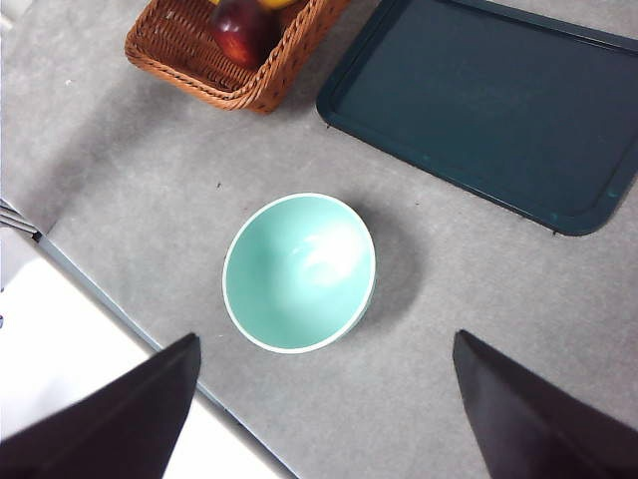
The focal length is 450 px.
direction to move the tray @ <508, 102> to reach the round mint-green ceramic bowl @ <297, 283>, left or right: left
The vertical direction in the image that takes the gripper away from the tray @ <508, 102> is down.
For the tray @ <508, 102> versus the round mint-green ceramic bowl @ <297, 283> in the camera frame, the vertical direction is up.
